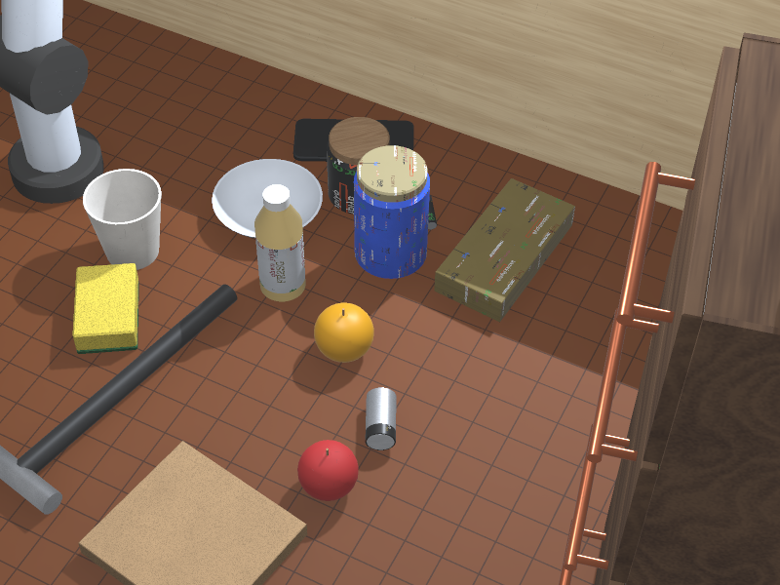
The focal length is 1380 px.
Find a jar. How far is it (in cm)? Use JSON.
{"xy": [391, 212], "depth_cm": 156.5}
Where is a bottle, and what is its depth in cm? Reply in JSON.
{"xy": [280, 246], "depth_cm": 156.1}
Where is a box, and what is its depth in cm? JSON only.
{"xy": [193, 528], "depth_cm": 140.9}
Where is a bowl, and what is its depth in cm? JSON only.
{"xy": [249, 186], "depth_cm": 174.8}
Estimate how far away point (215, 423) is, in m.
1.520
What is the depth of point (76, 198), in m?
1.736
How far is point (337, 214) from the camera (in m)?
1.729
